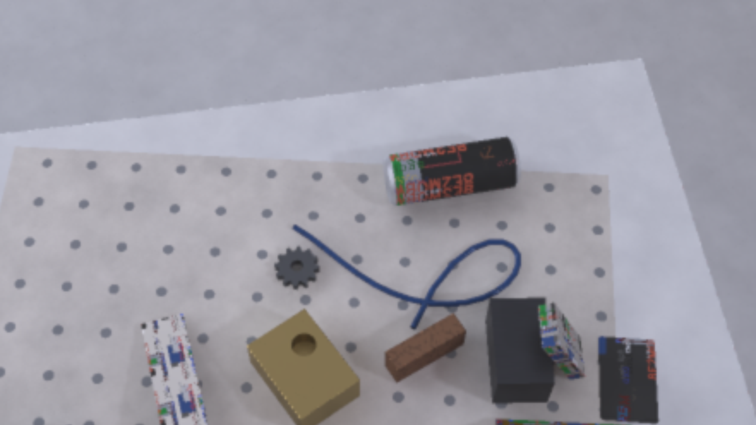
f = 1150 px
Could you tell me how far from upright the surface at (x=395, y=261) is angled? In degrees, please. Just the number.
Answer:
90
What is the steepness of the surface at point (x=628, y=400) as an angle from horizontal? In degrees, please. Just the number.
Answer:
0
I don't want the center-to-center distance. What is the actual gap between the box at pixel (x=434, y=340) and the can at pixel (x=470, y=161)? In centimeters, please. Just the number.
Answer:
13
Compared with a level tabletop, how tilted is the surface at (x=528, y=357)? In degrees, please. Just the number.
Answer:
0
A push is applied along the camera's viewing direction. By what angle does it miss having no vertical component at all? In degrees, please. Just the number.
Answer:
60
